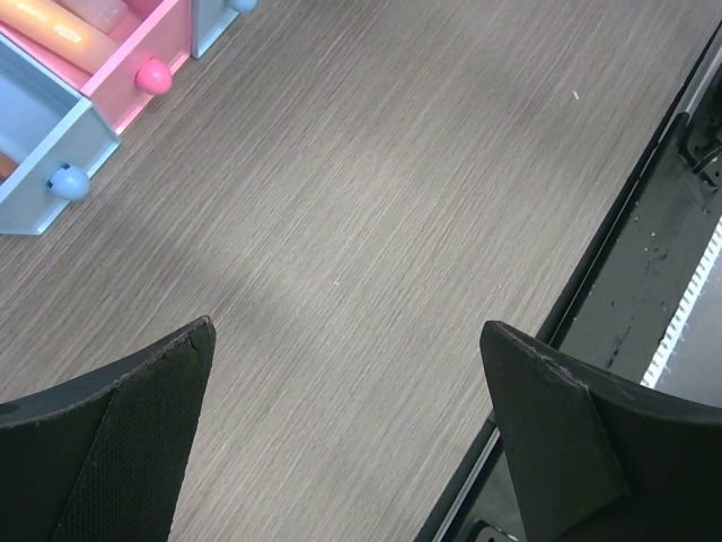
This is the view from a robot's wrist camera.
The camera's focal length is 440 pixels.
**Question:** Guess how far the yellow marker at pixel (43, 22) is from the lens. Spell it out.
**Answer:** twenty-four centimetres

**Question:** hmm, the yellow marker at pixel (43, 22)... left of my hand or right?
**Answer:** left

